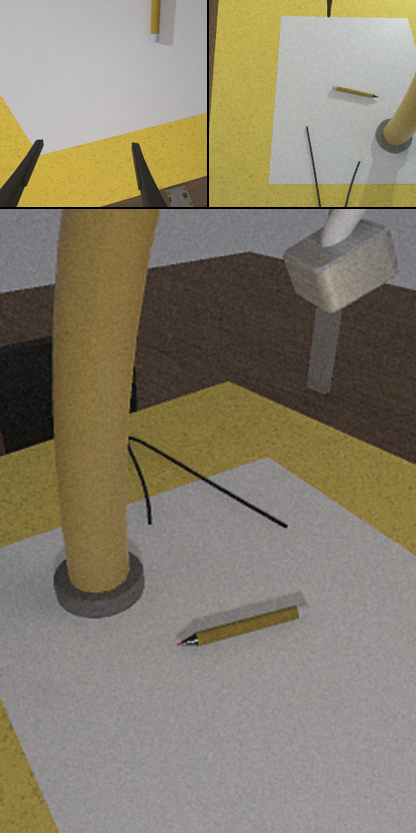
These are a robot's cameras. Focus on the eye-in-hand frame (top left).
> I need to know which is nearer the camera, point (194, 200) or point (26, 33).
point (26, 33)
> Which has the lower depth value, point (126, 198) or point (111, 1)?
point (111, 1)
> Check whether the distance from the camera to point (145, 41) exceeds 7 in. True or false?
true
